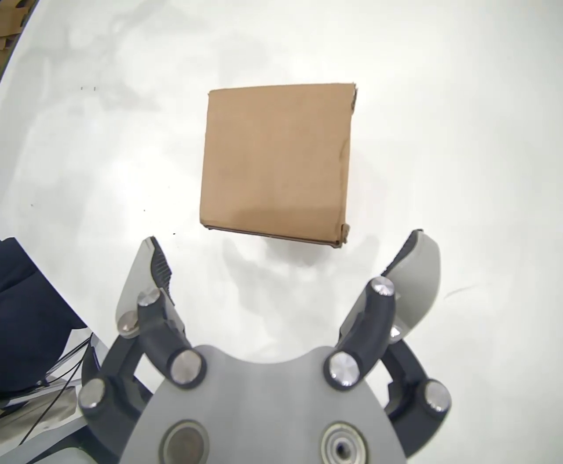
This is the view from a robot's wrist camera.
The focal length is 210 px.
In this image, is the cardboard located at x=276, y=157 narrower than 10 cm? yes
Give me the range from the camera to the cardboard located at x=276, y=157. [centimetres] 10.1 cm
